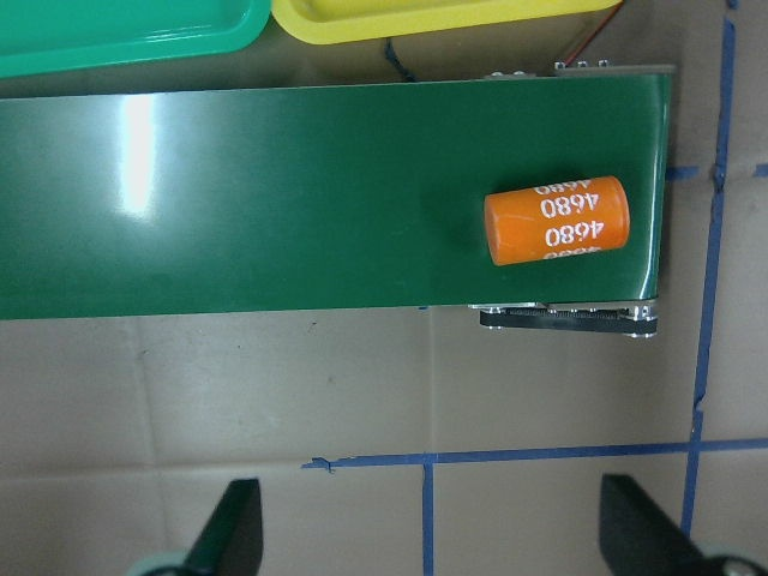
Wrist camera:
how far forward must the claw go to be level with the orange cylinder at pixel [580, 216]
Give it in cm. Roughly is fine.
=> 20 cm
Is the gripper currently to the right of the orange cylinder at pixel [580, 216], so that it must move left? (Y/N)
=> N
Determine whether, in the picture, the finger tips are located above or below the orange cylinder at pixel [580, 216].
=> below
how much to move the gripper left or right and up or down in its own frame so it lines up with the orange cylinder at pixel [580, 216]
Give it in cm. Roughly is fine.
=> right by 11 cm, up by 9 cm
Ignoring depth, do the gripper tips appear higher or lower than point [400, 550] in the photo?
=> higher
